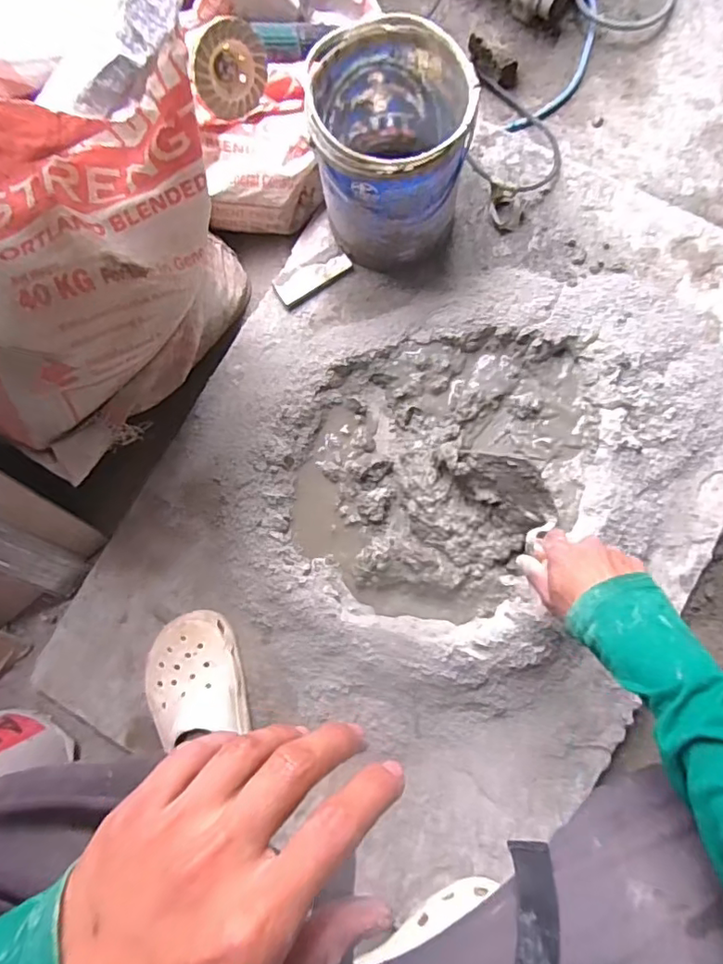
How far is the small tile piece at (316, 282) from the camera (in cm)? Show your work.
Edges: (278, 299), (348, 257)
Actual size ≈ 10.8 cm
Size in pixels = √((348 - 278)² + (299 - 257)²) = 82 px
Focal length ≈ 570 px
Depth = focal length × actual size / size in pixels = 570 × 10.8 / 82 = 75.1 cm
